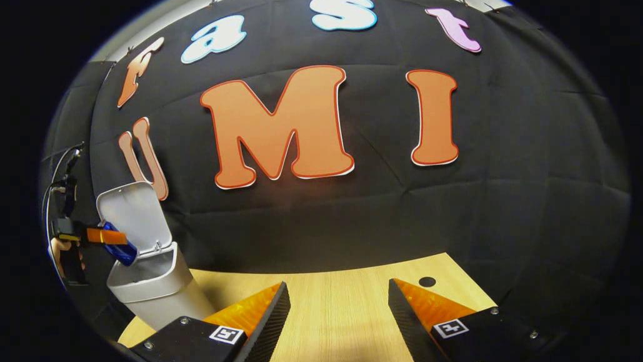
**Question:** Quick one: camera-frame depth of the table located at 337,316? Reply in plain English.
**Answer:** In this image, the depth of the table located at 337,316 is roughly 44.4 cm.

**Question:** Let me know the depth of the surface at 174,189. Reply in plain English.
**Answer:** The surface at 174,189 sits 54.4 cm from the camera.

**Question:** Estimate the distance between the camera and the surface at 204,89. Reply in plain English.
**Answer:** The surface at 204,89 lies at roughly 44.9 cm from the camera.

